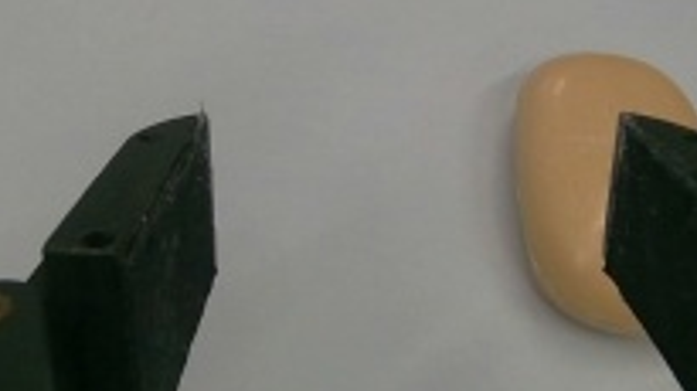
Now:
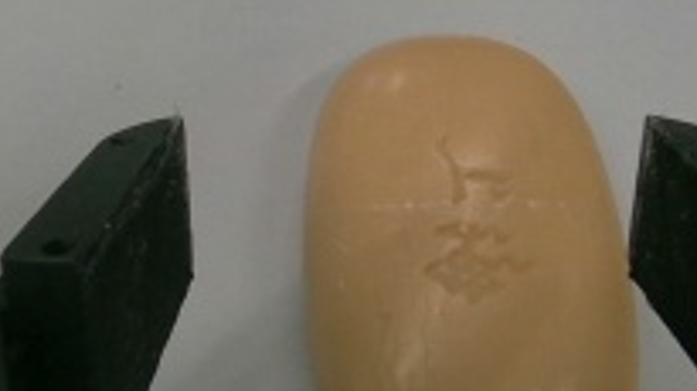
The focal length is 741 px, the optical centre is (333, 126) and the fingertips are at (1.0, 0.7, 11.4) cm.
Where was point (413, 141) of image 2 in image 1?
[565, 132]
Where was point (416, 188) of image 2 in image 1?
[568, 169]
